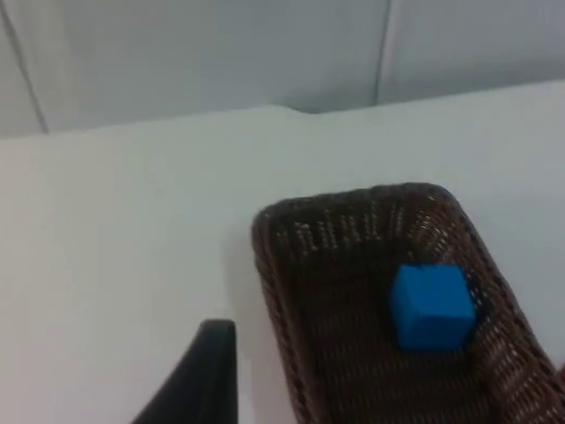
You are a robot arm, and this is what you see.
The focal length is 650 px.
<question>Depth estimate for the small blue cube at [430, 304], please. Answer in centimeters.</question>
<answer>Approximately 52.0 cm.</answer>
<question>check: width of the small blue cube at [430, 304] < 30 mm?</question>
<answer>no</answer>
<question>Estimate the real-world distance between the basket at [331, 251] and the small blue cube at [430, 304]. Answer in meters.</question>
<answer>About 0.118 m.</answer>
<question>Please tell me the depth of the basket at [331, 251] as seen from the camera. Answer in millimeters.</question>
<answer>Close to 611 mm.</answer>
